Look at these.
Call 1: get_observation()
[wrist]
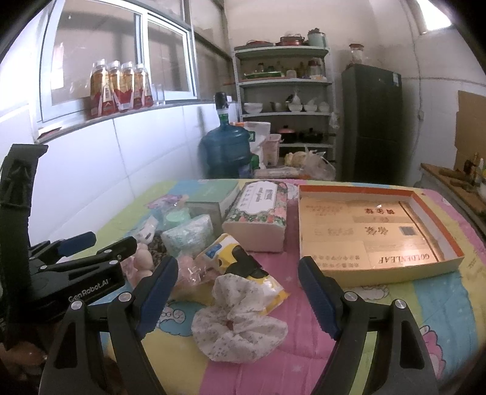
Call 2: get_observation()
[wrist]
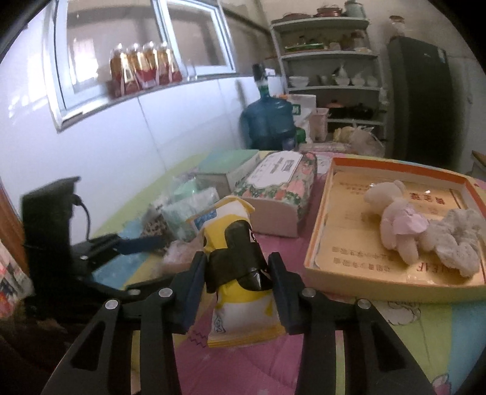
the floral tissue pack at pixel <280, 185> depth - 197 mm
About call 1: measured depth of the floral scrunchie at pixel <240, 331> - 133 mm
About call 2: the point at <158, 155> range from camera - 523 mm
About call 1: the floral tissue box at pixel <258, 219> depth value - 241 mm
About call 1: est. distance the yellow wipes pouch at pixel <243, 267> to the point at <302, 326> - 92 mm
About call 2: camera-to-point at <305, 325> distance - 61 mm
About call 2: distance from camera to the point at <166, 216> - 216 mm
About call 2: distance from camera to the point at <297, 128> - 1115 mm
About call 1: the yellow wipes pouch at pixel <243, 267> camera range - 190 mm
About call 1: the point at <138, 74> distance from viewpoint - 454 mm
